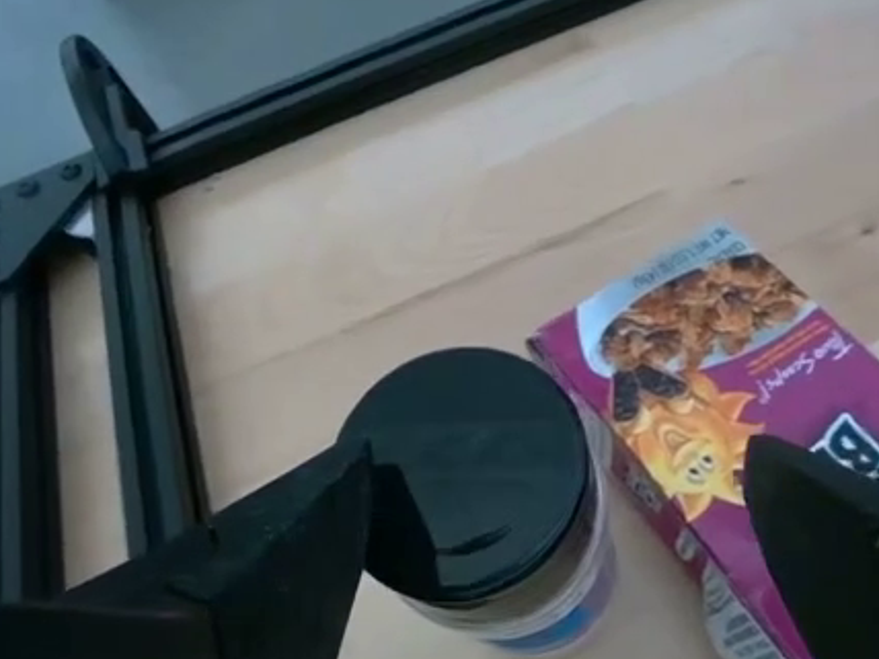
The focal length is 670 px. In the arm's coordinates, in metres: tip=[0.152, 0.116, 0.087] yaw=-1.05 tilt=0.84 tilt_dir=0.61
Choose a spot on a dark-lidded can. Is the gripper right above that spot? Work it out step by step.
Dark-lidded can: at (489, 538)
Where the gripper would land: (553, 458)
Error right in the picture ≈ -0.010 m
Error up in the picture ≈ -0.013 m
Picture right, in the arm's axes = (cos(yaw), sin(yaw)) = (cos(-1.05), sin(-1.05)) = (0.498, -0.867)
Picture up, in the arm's axes = (-sin(yaw), cos(yaw)) = (0.867, 0.498)
Move = error right × picture right + error up × picture up = -0.010 × (0.498, -0.867) + (-0.013) × (0.867, 0.498) = (-0.016, 0.002) m
Target = tip + move = (0.152, 0.116) + (-0.016, 0.002) = (0.136, 0.118) m
Length of the move = √((-0.016)² + 0.002²) = 0.016 m
Lined up (within 0.02 m)? 0.016 < 0.02, so yes
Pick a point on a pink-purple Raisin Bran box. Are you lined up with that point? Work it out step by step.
Pink-purple Raisin Bran box: at (703, 356)
Where the gripper would land: (553, 458)
Error right in the picture ≈ 0.043 m
Error up in the picture ≈ 0.050 m
Picture right, in the arm's axes = (cos(yaw), sin(yaw)) = (cos(-1.05), sin(-1.05)) = (0.498, -0.867)
Picture up, in the arm's axes = (-sin(yaw), cos(yaw)) = (0.867, 0.498)
Move = error right × picture right + error up × picture up = 0.043 × (0.498, -0.867) + 0.050 × (0.867, 0.498) = (0.065, -0.012) m
Target = tip + move = (0.152, 0.116) + (0.065, -0.012) = (0.217, 0.104) m
Length of the move = √(0.065² + (-0.012)²) = 0.066 m
Lined up (within 0.02 m)? 0.066 ≥ 0.02, so no
